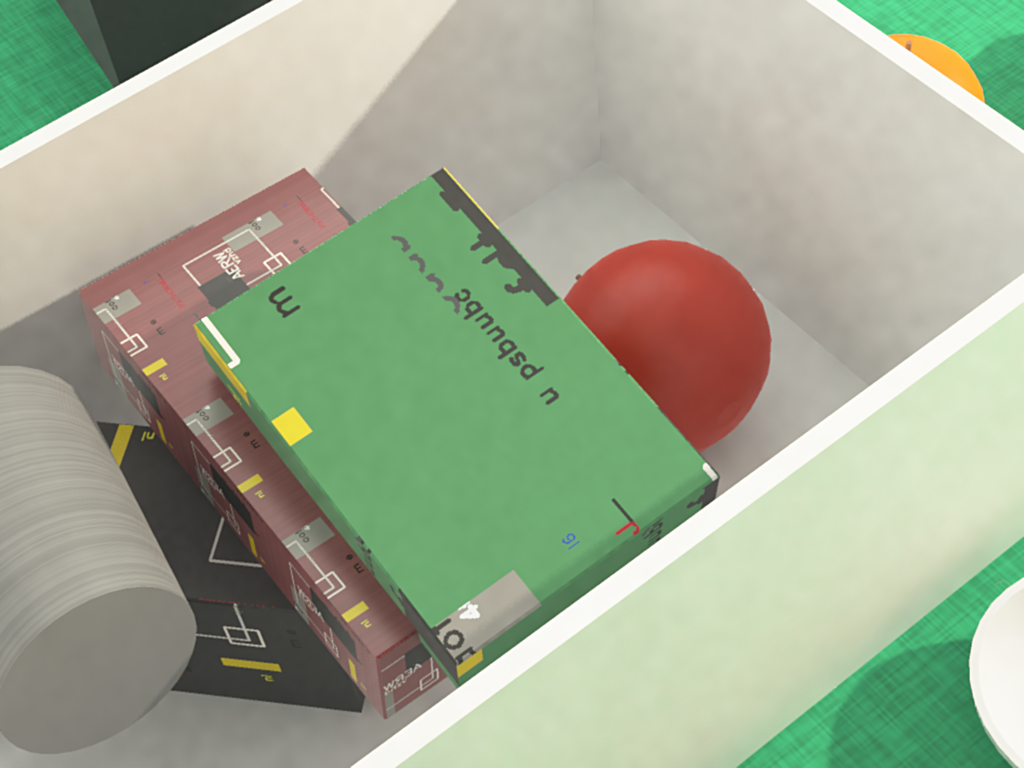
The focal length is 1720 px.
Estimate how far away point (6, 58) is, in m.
0.85
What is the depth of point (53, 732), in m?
0.50
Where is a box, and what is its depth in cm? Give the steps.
Position in the image: (455, 422)
Opposite edges: (324, 511), (578, 317)
Size in pixels = √((578 - 324)² + (511 - 317)²) = 320 px
Real size ≈ 9.9 cm
Distance = focal length · real size / size in pixels = 1720 · 9.9 / 320 = 53.2 cm
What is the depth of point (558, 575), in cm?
49.6
